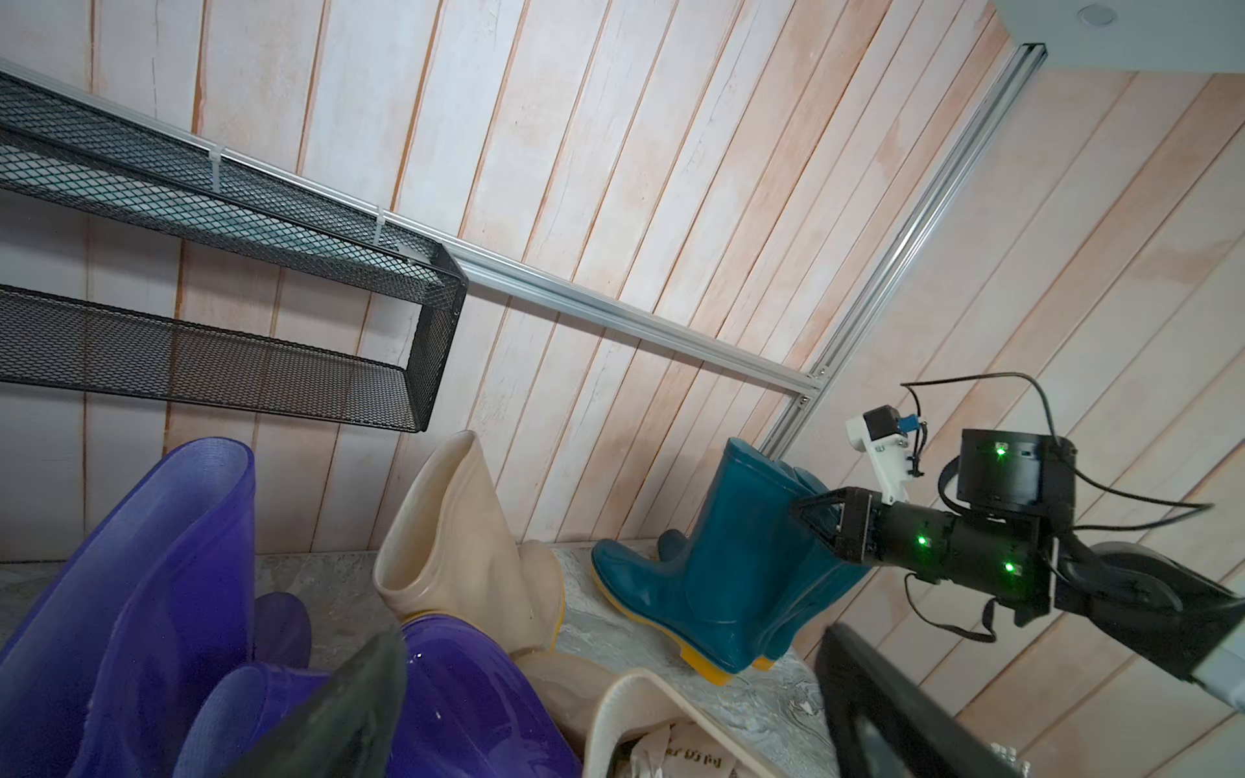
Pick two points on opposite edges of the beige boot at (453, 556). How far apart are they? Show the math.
True span ≈ 17.0 cm
Edges: (410, 489), (517, 653)
Apparent span = sqrt((517 - 410)^2 + (653 - 489)^2) = 196 px
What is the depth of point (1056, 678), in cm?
56.7
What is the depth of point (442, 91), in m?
0.387
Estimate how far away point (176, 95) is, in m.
0.314
